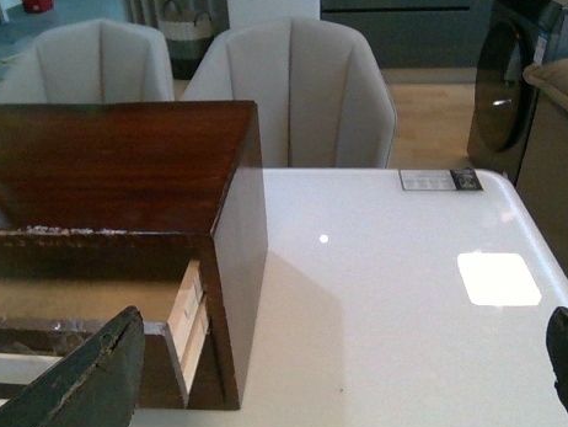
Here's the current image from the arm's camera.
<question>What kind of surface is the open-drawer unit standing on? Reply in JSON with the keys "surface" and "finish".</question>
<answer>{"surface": "white tabletop", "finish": "glossy"}</answer>
<question>Which is nearest the camera out of pixel column 402, row 287 and pixel column 154, row 169? Tell me briefly.</question>
<answer>That's pixel column 154, row 169.</answer>
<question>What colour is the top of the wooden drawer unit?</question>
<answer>Dark reddish brown</answer>
<question>How far is pixel column 44, row 362 from where the picture was taken? Tell me briefly.</question>
<answer>I'd estimate 31.2 cm.</answer>
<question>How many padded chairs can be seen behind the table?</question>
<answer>Two chairs</answer>
<question>How far into the scene is pixel column 221, row 204, counting from the camera? Tell me briefly.</question>
<answer>Around 38.1 cm.</answer>
<question>what is distance of the small label card at column 439, row 179 to the camera
Tell me briefly.</question>
<answer>Maybe 84.1 cm.</answer>
